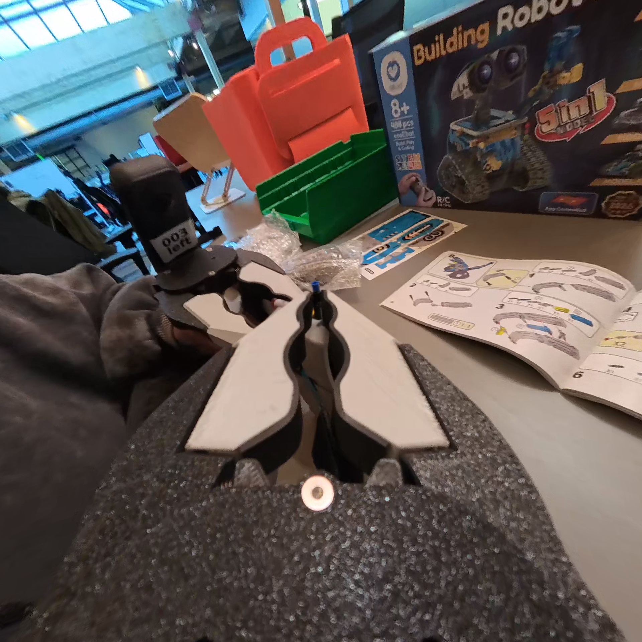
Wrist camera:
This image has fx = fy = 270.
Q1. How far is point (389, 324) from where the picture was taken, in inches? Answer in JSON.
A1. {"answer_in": 11.8}

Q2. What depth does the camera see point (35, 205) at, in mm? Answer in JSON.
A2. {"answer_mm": 2213}

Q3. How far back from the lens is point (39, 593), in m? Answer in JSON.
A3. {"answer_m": 0.181}

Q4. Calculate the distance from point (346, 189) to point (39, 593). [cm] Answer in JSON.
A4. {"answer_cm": 54.8}

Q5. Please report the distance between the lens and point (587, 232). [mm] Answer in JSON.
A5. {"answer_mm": 302}

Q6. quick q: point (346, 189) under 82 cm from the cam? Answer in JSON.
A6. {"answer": true}

